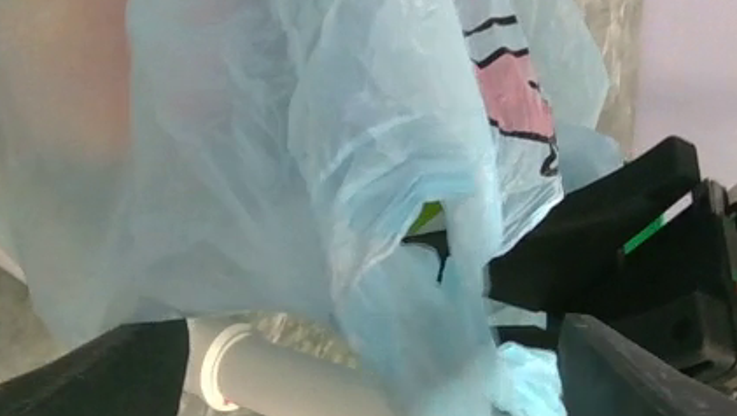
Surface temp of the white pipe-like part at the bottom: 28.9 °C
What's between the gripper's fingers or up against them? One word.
Bag

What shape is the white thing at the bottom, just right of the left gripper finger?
It's a cylinder, like a piece of pipe, with a raised ring around it.

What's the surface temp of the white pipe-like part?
Its surface temperature is 28.9 °C.

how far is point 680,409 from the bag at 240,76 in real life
The distance separating the bag at 240,76 and point 680,409 is roughly 10.4 cm.

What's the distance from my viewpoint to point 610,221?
Point 610,221 appears at a camera distance of 26.7 cm.

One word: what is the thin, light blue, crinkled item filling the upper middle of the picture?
Bag

